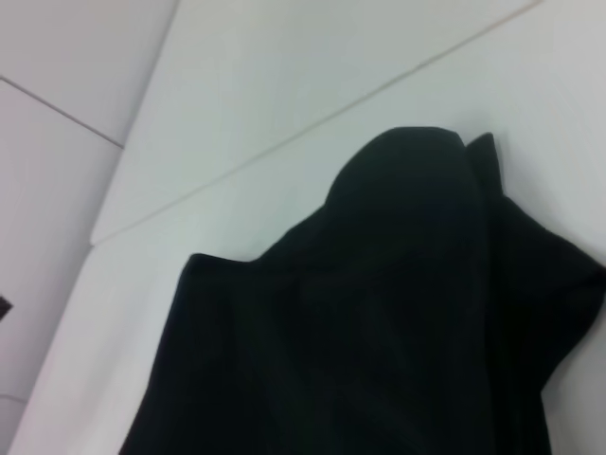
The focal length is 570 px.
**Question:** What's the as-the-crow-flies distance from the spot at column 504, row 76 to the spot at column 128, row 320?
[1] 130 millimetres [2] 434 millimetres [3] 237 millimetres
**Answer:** [2] 434 millimetres

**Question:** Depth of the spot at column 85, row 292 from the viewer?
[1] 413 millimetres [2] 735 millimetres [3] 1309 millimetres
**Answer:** [2] 735 millimetres

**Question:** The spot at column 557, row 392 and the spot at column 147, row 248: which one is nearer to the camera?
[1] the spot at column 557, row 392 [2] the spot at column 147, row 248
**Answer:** [1] the spot at column 557, row 392

